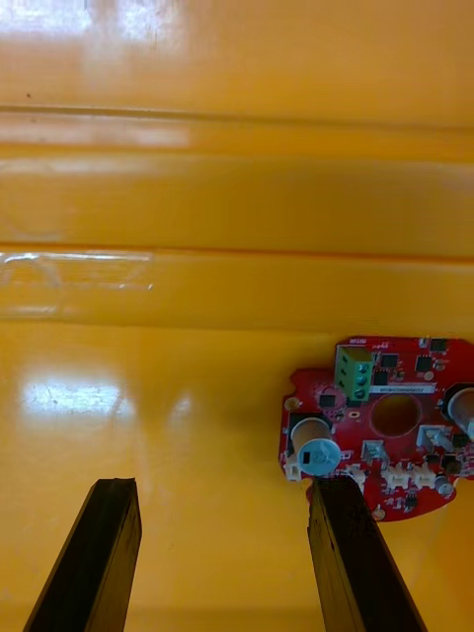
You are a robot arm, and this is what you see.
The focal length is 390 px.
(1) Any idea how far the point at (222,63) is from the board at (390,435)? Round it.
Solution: Roughly 15 cm.
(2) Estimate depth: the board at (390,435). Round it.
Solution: Roughly 16 cm.
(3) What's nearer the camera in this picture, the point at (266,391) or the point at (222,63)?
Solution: The point at (222,63).
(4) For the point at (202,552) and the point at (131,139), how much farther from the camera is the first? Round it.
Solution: Roughly 9 cm.
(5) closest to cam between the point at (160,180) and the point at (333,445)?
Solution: The point at (160,180).
